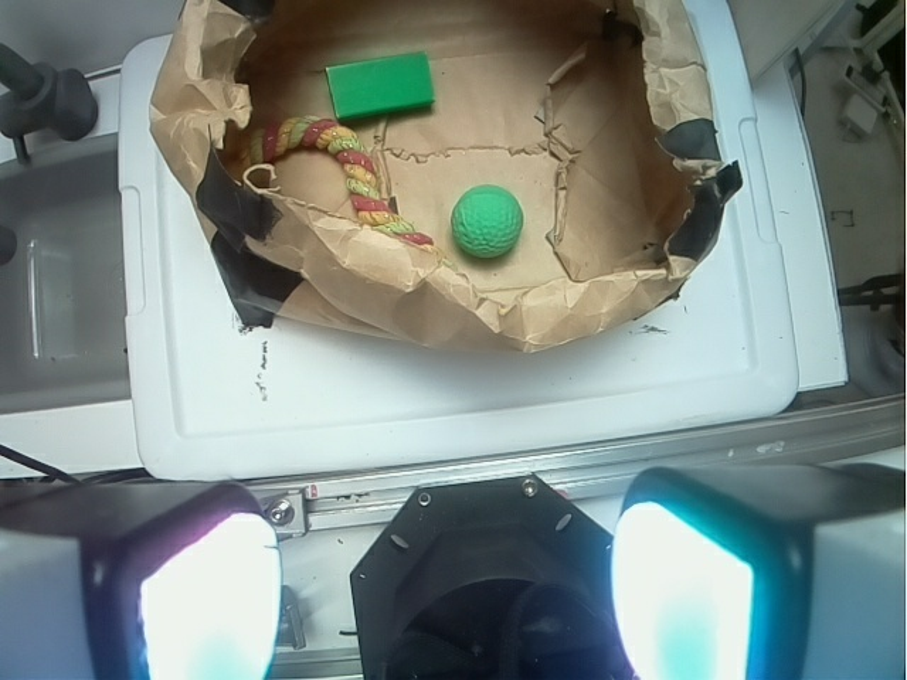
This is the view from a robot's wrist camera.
How wide must the gripper open to fit around the green block @ (x=379, y=85)?
Answer: roughly 3.5 cm
Estimate the actual length of the green block @ (x=379, y=85).
Answer: roughly 6.2 cm
Need depth of the green block @ (x=379, y=85) from the camera.
Answer: roughly 27.9 cm
